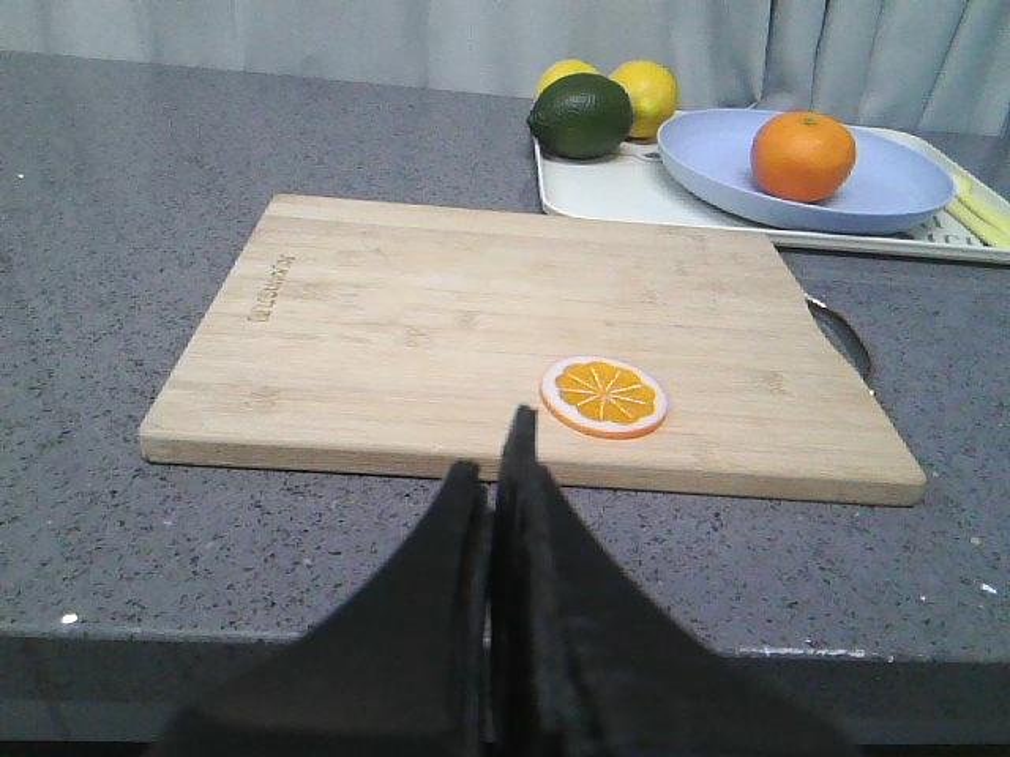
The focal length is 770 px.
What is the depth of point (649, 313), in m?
0.43
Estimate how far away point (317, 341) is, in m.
0.38
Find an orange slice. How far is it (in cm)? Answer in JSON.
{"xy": [608, 398], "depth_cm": 35.1}
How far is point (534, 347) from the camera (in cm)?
38.7
